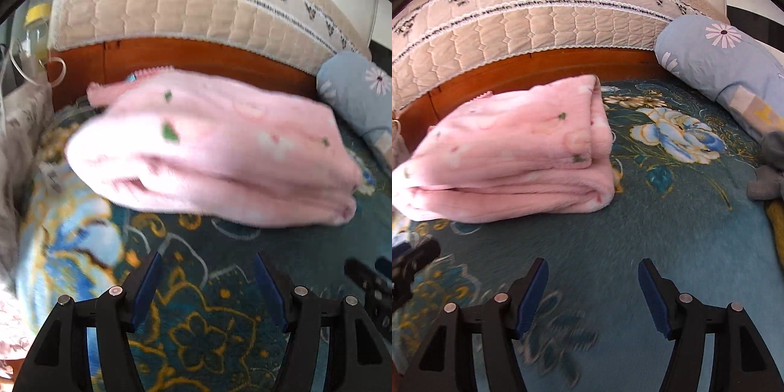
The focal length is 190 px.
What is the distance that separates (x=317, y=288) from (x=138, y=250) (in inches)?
5.12

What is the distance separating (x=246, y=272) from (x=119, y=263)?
80 mm

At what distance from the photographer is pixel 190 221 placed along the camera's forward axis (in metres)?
0.13

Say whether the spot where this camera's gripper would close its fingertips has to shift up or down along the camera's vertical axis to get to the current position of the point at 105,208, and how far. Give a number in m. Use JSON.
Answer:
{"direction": "up", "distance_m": 0.034}

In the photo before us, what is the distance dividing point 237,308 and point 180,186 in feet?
0.27

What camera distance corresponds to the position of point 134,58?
29.4cm

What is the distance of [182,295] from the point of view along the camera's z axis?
0.308 feet

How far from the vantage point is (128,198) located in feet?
0.41

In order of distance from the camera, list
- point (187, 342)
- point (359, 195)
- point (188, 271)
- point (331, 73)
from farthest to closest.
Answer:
point (331, 73) → point (359, 195) → point (188, 271) → point (187, 342)

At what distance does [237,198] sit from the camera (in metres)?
0.12

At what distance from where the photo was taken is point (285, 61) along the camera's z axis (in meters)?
0.42

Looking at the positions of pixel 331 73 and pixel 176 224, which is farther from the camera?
pixel 331 73

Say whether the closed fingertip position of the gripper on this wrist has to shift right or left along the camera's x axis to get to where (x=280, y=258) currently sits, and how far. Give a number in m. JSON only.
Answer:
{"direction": "right", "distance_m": 0.055}

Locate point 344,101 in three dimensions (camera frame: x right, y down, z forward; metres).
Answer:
(0.525, -0.357, 0.441)

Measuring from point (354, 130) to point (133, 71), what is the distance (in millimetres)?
684

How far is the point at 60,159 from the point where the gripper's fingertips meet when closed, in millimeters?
168

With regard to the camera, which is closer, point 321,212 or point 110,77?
point 321,212

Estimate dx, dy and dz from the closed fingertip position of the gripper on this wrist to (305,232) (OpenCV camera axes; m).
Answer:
(0.088, -0.012, 0.012)

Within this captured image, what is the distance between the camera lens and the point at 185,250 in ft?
0.37

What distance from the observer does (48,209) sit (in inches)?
4.35

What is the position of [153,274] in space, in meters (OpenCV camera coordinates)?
(-0.022, 0.040, 0.087)

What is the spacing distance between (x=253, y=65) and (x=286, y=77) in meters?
0.15

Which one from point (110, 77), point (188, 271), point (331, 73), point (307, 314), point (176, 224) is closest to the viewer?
point (307, 314)

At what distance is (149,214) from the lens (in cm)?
12.8

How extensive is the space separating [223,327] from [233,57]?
0.53 metres

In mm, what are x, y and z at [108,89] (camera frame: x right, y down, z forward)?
(-141, -171, 237)
